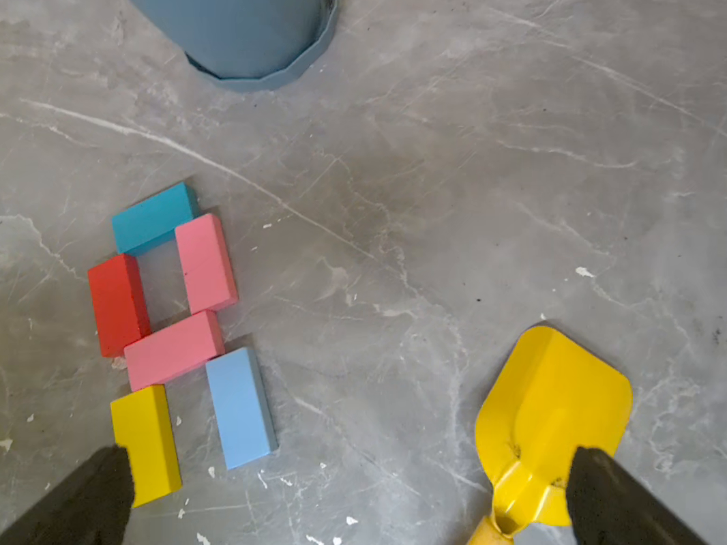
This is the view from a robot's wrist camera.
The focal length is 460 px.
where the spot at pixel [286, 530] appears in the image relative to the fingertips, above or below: below
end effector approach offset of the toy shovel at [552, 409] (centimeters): 11.5
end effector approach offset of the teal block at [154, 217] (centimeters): 23.2
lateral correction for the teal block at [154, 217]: left
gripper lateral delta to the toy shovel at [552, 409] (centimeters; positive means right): +11.3
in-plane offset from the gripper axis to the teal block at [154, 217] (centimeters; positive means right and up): (-13.5, -6.5)
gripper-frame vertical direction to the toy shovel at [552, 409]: down
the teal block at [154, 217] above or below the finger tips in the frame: above
